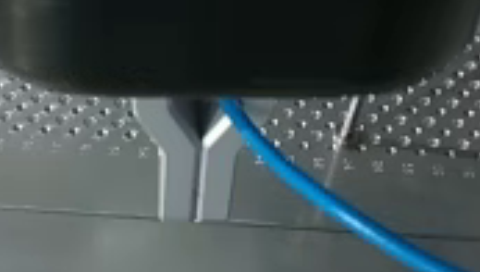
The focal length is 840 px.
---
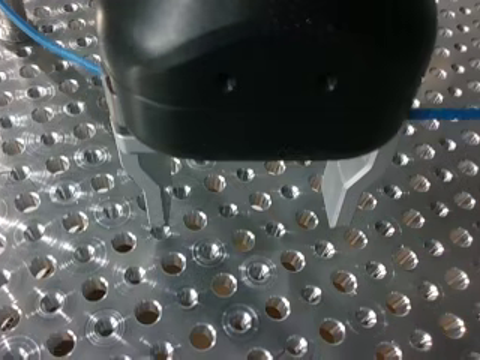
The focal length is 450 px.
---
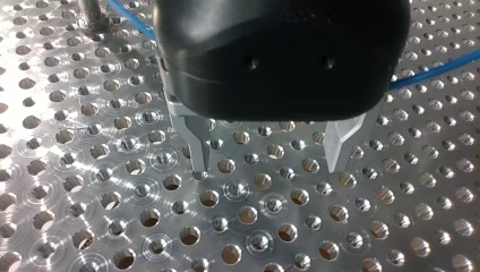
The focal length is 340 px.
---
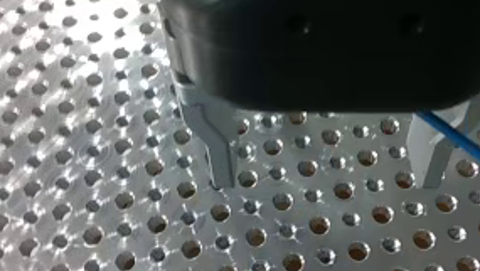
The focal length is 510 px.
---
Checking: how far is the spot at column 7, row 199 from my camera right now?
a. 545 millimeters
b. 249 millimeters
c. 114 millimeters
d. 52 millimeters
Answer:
b. 249 millimeters
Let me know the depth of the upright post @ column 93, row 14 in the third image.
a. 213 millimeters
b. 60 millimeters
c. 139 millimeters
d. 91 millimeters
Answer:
a. 213 millimeters
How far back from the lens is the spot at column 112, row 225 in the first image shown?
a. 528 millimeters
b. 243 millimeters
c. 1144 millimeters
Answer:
a. 528 millimeters
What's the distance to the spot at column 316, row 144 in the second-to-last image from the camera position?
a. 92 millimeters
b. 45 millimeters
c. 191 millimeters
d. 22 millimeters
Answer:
c. 191 millimeters
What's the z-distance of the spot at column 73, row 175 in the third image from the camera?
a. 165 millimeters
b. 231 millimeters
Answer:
a. 165 millimeters
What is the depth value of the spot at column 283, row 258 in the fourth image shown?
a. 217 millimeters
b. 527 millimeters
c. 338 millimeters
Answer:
a. 217 millimeters
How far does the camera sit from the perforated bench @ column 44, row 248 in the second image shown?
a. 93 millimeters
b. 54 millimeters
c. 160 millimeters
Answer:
c. 160 millimeters
